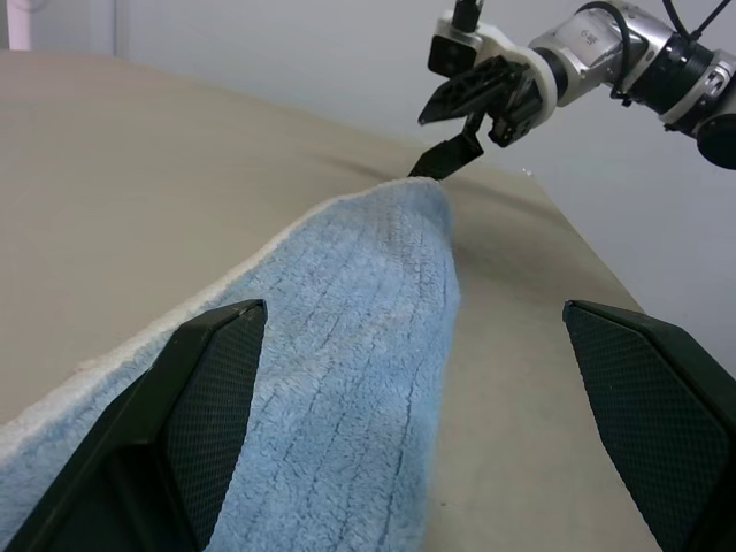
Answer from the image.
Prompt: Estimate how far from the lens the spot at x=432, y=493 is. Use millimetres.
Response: about 148 mm

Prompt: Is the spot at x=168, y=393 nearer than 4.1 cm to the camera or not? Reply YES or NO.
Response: NO

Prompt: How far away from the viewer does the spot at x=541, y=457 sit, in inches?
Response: about 7.0 in

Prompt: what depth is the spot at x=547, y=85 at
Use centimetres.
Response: about 31.9 cm

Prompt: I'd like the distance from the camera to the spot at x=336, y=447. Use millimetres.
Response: about 141 mm

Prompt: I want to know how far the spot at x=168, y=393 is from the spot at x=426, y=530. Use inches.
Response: about 4.1 in

